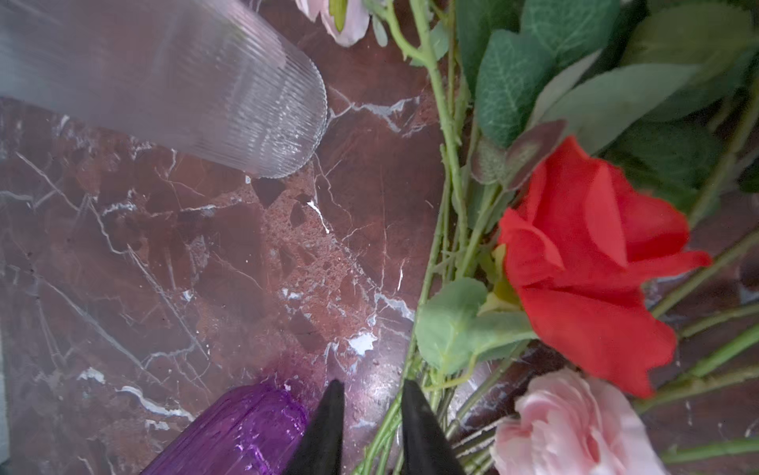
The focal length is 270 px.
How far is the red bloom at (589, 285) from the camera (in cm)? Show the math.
Physical span ≈ 5.5 cm
Edge pixels: (549, 344), (652, 197)
Span in pixels = √((652 − 549)² + (344 − 197)²) = 179 px
Distance from the camera = focal length × physical span ÷ span in pixels = 270 × 5.5 ÷ 179 = 8.3 cm
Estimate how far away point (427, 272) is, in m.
0.170
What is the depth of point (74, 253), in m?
0.305
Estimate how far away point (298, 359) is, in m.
0.211
